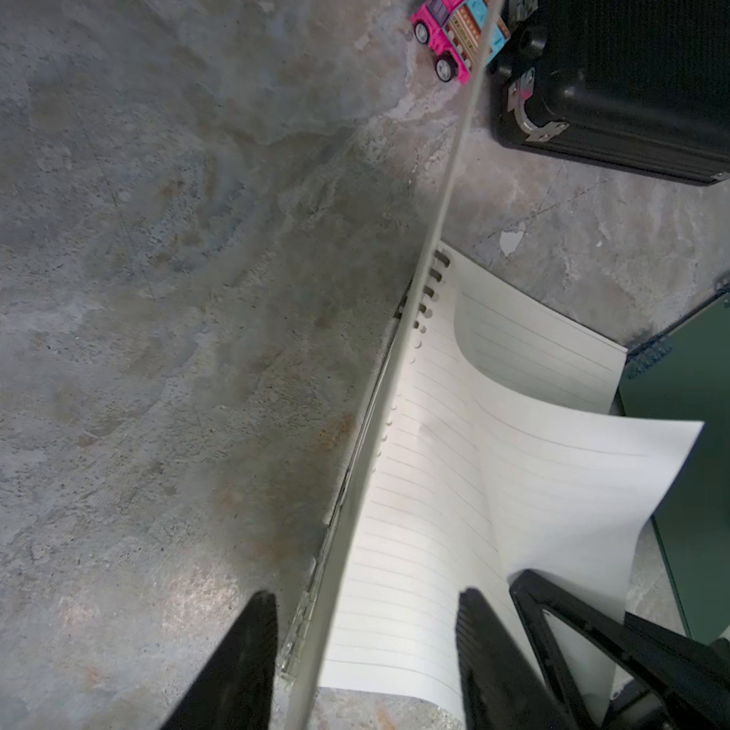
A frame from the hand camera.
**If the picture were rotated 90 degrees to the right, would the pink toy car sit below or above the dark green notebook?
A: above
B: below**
A: above

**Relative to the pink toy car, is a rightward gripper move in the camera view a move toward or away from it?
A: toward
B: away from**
A: toward

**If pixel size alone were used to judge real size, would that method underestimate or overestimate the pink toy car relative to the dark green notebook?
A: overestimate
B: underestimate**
A: overestimate

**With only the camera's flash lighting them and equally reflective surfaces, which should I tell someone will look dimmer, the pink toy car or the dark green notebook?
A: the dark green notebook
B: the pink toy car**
A: the dark green notebook

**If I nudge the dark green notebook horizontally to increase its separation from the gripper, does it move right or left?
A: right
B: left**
A: right

